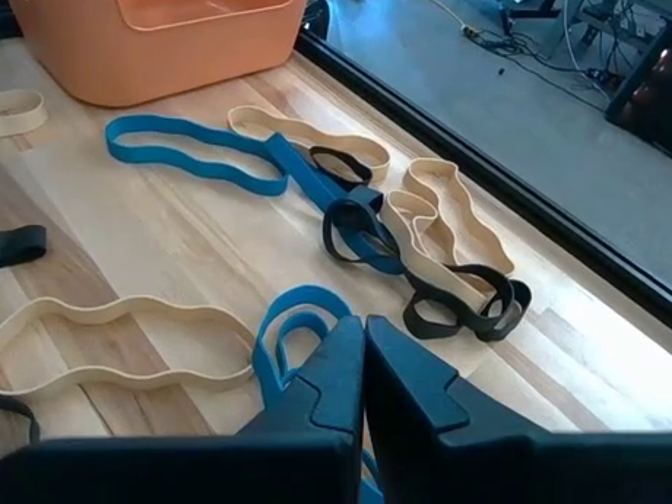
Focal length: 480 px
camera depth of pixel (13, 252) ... 11 inches
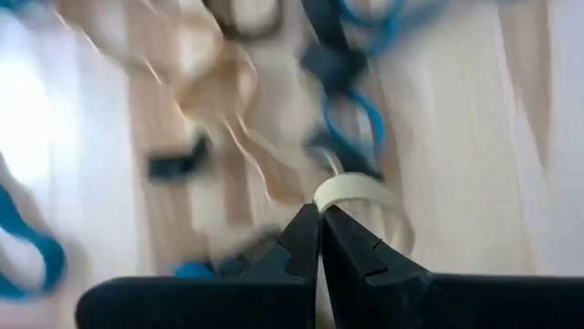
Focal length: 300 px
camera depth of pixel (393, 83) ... 8 inches
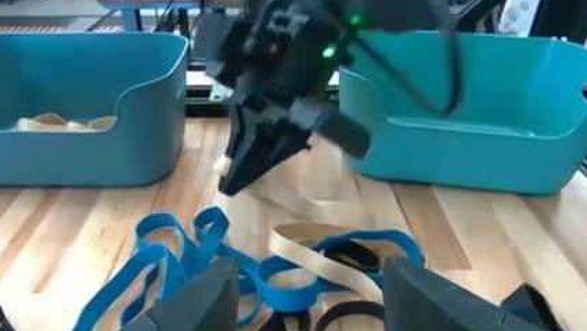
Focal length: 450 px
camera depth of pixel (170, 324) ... 3 inches
